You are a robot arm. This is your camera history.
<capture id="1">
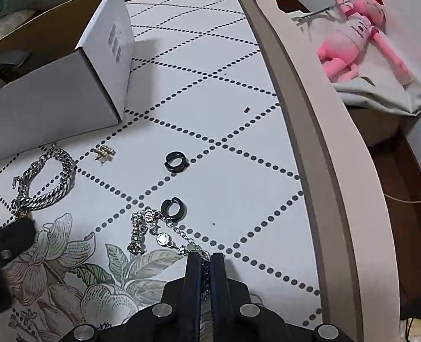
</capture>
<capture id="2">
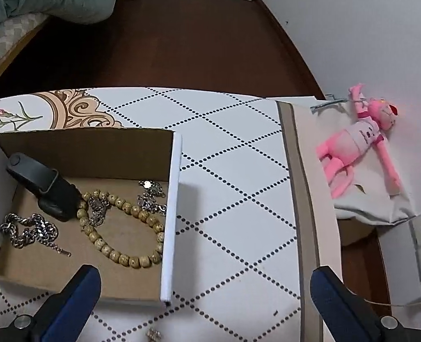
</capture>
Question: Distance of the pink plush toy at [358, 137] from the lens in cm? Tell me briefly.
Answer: Approximately 59.2cm.

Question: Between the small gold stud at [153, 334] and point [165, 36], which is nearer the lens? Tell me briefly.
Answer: The small gold stud at [153, 334] is closest.

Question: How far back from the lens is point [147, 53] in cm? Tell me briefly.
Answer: 110.7cm or so.

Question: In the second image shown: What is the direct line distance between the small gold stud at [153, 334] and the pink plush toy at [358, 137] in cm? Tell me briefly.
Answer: Best guess: 65.3cm.

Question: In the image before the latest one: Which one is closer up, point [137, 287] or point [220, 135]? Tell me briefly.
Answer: Point [137, 287] sits closer.

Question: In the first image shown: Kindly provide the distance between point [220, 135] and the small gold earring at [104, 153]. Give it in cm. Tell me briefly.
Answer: I'd say 8.0cm.

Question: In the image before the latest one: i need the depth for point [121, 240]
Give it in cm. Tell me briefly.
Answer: I'd estimate 13.6cm.

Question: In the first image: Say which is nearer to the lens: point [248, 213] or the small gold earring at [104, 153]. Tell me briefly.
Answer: Point [248, 213], by the look of it.

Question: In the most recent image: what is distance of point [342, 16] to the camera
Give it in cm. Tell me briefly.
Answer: Around 76.3cm.

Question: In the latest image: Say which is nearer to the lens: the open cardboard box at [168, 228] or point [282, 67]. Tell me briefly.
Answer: Going with the open cardboard box at [168, 228].

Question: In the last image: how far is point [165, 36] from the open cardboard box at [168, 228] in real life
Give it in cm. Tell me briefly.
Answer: That's roughly 134.0cm.

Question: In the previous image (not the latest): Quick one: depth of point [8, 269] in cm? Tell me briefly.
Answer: The depth is 13.1cm.

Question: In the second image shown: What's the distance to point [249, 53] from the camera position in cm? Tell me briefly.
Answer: It's roughly 122.6cm from the lens.

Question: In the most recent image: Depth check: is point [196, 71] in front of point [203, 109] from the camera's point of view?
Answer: no

